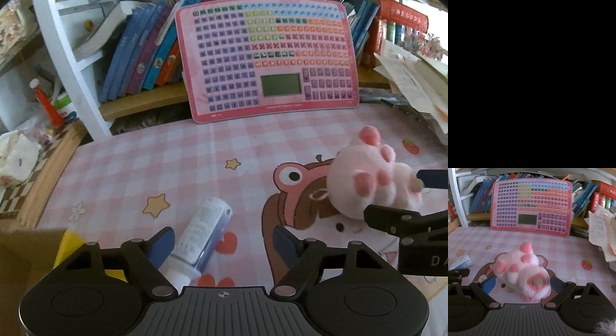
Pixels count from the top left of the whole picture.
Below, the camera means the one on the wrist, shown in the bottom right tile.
Depth of point (496, 173) from the viewer? Approximately 0.443m.
what is distance of the pink plush paw toy at (524, 272) to the camera I'd estimate 0.150m.
Is point (543, 259) less than 0.1m out from the lens? no
What is the range offset of point (544, 220) behind point (478, 256)? I'd say 0.072m.
Which is nearer to us in this shot, point (448, 198) or point (491, 285)? Point (491, 285).
Tell me the distance from the camera to point (483, 276). Estimated at 0.211m.
